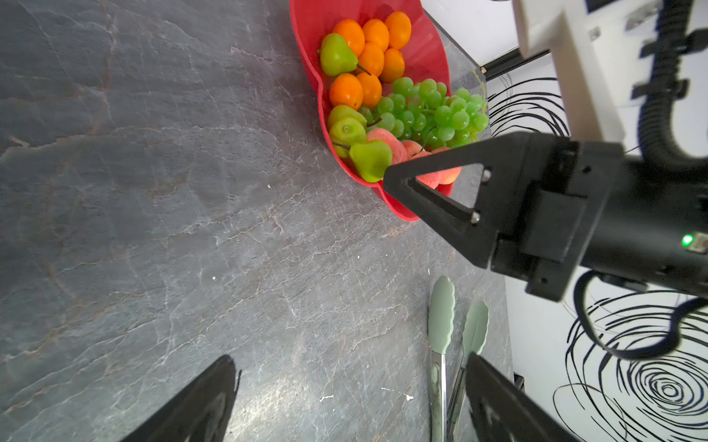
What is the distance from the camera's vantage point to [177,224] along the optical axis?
155 mm

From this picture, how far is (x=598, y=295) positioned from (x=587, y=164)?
623mm

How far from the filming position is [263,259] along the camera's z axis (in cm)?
19.1

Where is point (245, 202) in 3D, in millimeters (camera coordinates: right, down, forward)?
(-79, -15, 185)

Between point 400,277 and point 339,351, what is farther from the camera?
point 400,277

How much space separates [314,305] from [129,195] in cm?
14.8

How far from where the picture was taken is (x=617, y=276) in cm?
12.8

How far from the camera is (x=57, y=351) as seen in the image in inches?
4.68

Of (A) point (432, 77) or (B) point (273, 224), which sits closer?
(B) point (273, 224)

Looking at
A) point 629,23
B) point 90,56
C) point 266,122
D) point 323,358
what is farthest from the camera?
point 323,358

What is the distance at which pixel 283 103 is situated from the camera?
0.699ft

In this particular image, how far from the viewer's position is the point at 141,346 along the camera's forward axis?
0.457 feet

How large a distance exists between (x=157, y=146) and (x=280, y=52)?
128 millimetres

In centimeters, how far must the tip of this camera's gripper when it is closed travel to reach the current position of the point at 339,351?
15.5

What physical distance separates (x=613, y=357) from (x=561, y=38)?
677mm

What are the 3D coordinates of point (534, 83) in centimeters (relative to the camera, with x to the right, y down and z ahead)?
(42.5, -30.7, 57.4)

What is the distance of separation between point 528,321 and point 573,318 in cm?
8.7

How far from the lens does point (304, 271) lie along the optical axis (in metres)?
0.215

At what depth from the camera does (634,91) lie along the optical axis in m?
0.115

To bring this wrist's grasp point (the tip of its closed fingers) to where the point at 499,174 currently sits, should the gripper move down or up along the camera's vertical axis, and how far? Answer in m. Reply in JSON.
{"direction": "up", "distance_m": 0.073}

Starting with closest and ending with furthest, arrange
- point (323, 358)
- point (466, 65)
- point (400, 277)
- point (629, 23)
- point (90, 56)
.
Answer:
point (629, 23) < point (90, 56) < point (323, 358) < point (400, 277) < point (466, 65)

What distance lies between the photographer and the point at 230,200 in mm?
178

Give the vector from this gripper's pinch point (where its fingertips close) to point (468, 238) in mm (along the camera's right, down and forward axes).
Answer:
(64, -44, 40)

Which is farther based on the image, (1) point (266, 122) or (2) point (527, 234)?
(1) point (266, 122)

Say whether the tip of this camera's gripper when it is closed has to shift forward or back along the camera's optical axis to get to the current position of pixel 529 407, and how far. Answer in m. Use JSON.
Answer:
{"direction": "back", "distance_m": 0.029}

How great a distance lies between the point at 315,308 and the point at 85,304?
14.3cm

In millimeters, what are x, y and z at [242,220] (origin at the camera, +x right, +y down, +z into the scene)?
(-81, -3, 182)
